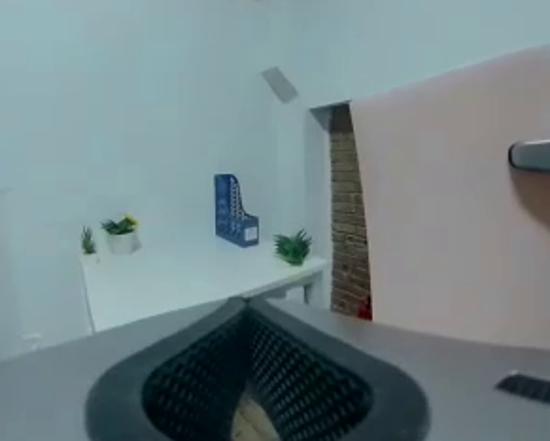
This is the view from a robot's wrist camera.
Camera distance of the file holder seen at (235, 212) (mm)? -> approximately 1350 millimeters
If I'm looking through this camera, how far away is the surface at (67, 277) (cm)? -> approximately 101.9 centimeters
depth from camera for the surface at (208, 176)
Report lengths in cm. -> approximately 136.0 centimeters
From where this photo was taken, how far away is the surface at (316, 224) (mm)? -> approximately 1671 millimeters
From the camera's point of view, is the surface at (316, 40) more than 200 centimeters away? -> no
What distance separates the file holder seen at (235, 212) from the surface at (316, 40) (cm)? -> approximately 104.0 centimeters
